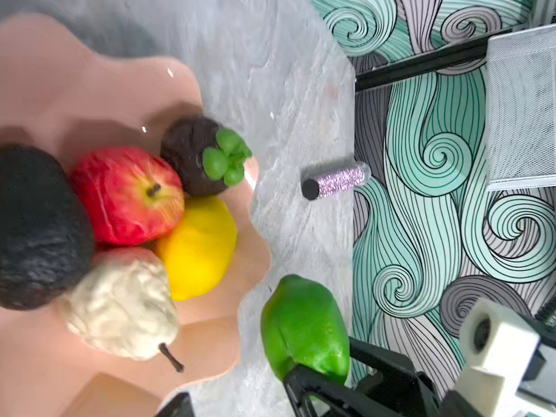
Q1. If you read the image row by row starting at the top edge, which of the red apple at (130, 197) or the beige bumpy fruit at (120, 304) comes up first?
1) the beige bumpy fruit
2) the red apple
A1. 2

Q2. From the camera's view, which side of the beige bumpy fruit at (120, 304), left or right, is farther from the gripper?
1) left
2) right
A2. 1

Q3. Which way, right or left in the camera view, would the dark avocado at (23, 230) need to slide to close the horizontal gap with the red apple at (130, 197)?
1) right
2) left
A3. 1

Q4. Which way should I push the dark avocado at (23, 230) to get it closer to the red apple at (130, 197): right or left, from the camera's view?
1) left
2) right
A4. 2

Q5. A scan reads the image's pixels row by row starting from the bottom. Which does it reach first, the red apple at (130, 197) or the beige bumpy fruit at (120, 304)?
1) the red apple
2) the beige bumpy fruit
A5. 2

